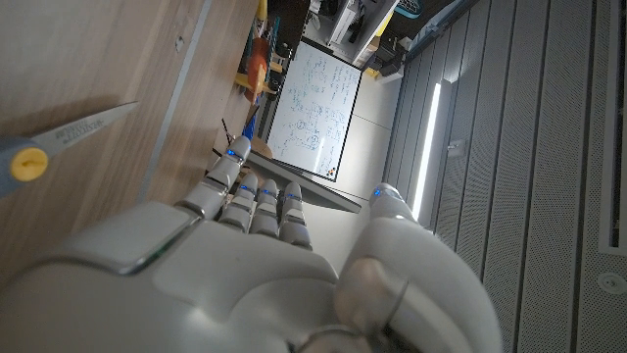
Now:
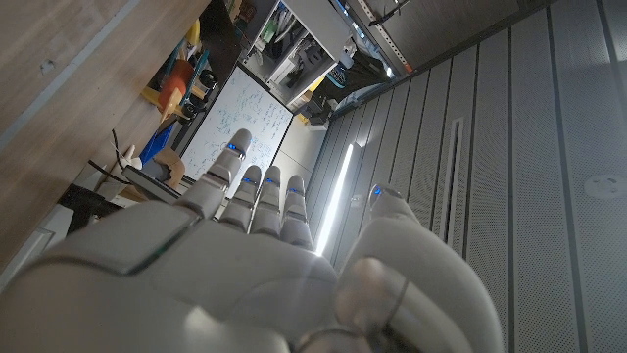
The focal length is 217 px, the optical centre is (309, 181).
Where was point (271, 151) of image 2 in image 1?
[345, 117]
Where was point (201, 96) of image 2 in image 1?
[279, 70]
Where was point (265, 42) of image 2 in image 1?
[320, 1]
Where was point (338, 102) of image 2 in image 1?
[412, 38]
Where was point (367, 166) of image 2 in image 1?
[465, 103]
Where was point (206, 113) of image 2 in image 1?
[279, 95]
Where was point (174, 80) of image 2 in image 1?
[257, 58]
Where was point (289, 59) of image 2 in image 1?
[348, 8]
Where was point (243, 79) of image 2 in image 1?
[305, 51]
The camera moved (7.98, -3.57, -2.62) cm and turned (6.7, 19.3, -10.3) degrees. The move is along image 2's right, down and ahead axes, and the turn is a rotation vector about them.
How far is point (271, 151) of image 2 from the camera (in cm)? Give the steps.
Same point in image 1: (345, 117)
Lens distortion: small
With the camera's turn undone = (345, 117) rotated by (-6.7, -19.3, 10.3) degrees = (280, 145)
Parallax in x = 280 - 271 = 9 px, too small to triangulate
Estimated depth ≈ 213.8 cm
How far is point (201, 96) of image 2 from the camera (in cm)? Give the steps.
Same point in image 1: (279, 70)
Lens distortion: small, but non-square pixels can throw off triangulation
Estimated depth ≈ 76.7 cm
